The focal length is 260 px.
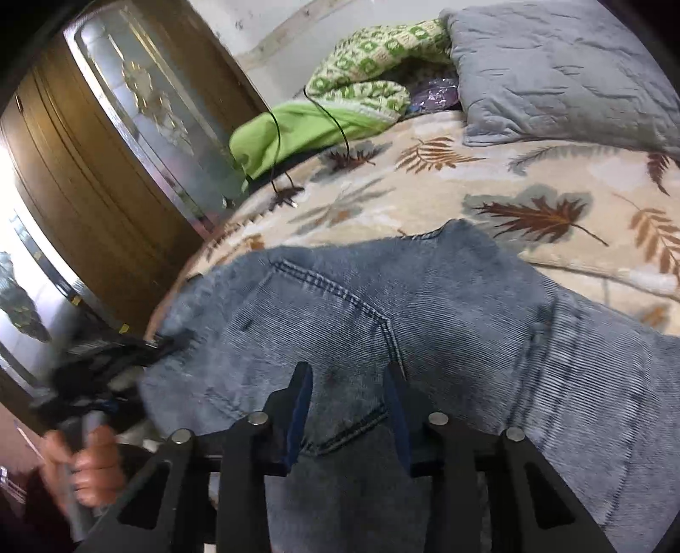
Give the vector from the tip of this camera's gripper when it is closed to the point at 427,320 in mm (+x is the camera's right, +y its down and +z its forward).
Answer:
(47, -24, 18)

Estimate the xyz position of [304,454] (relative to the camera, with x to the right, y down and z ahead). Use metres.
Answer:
(-0.023, 0.090, 0.130)

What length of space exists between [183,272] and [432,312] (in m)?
0.574

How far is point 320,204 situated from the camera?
1.313 feet

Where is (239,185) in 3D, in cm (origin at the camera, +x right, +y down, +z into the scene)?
(-43.4, -47.2, 94.1)

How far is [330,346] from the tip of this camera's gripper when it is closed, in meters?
0.037

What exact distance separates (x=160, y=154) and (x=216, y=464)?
1035mm

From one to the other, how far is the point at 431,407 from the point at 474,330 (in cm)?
6.7

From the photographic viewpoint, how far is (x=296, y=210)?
1.430ft

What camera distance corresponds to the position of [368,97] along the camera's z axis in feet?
1.461

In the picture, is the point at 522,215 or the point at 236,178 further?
the point at 236,178

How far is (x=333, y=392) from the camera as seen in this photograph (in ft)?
0.490

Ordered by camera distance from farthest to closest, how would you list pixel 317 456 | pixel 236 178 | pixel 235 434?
pixel 236 178
pixel 317 456
pixel 235 434

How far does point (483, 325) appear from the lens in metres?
0.131

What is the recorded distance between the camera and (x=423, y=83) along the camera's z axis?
0.475 metres

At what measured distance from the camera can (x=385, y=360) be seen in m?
0.150

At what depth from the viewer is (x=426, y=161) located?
34.7 cm

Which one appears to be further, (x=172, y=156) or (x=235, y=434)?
(x=172, y=156)

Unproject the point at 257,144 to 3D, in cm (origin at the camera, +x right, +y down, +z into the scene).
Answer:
(-20.3, -36.2, 50.9)

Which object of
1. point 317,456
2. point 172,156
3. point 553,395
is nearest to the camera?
point 553,395

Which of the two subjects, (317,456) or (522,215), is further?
(522,215)

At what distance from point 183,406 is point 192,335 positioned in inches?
2.57

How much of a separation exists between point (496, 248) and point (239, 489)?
16.3 cm

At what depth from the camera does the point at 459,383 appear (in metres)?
0.120

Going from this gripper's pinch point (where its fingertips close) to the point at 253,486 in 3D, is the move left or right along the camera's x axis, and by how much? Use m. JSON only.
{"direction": "left", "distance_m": 0.024}

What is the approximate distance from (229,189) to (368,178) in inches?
30.19

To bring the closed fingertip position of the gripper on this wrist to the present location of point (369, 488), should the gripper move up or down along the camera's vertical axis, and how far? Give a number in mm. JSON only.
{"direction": "down", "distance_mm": 59}
